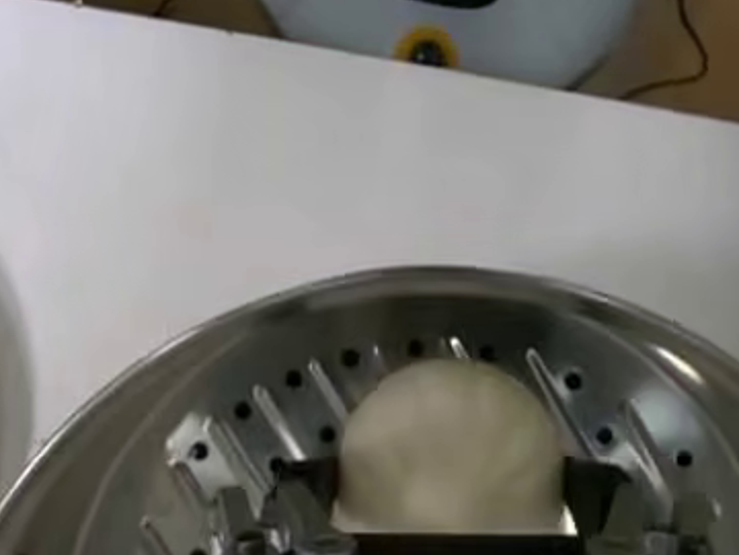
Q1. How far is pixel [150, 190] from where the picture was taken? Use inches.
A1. 16.0 inches from the camera.

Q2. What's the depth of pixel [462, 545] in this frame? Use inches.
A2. The depth is 6.1 inches.

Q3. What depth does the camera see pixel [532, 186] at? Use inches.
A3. 15.8 inches or so.

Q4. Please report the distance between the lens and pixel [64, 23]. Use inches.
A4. 16.1 inches or so.

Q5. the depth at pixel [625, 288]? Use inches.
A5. About 15.7 inches from the camera.

